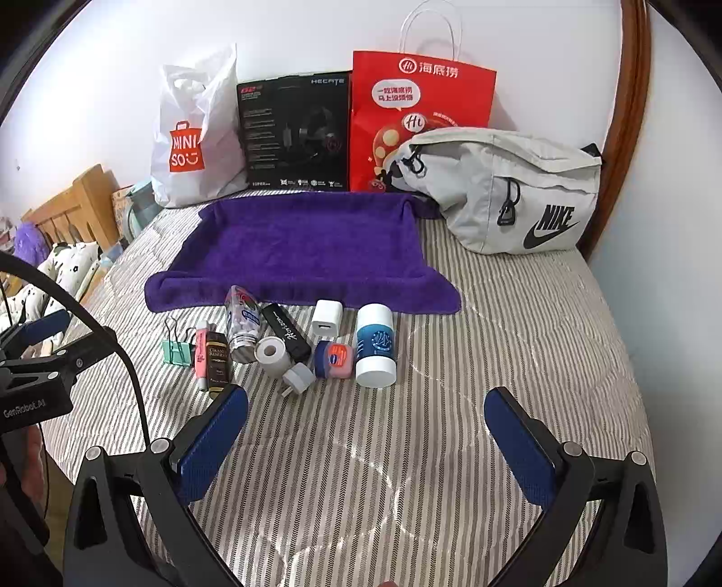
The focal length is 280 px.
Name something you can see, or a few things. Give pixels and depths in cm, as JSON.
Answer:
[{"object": "purple towel", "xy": [307, 244], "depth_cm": 38.2}, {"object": "grey plug", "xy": [297, 378], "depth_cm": 23.1}, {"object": "white-and-blue tub", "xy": [375, 345], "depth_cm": 24.2}, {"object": "tape roll", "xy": [271, 355], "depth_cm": 24.2}, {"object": "white bag", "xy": [192, 135], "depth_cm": 35.2}, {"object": "grey pouch", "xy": [505, 190], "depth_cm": 30.9}]

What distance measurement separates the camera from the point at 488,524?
161mm

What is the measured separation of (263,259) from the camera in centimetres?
35.8

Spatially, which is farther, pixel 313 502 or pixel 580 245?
pixel 580 245

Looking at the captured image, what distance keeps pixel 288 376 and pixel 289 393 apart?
0.023m

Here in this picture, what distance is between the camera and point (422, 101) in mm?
337

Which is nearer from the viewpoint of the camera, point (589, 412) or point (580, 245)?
point (589, 412)

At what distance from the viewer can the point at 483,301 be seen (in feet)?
1.068

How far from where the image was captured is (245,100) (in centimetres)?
36.2

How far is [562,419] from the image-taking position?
0.724 ft

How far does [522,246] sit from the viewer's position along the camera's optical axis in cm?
36.1

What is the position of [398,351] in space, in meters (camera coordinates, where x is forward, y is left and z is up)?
(0.278, -0.032, -0.044)

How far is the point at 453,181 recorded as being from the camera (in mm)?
344

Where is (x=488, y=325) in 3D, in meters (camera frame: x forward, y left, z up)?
(0.300, -0.141, -0.021)

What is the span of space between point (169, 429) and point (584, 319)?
531mm

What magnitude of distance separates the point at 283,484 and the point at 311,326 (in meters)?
0.165

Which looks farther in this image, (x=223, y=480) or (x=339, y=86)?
(x=339, y=86)

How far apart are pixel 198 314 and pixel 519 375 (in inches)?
14.89
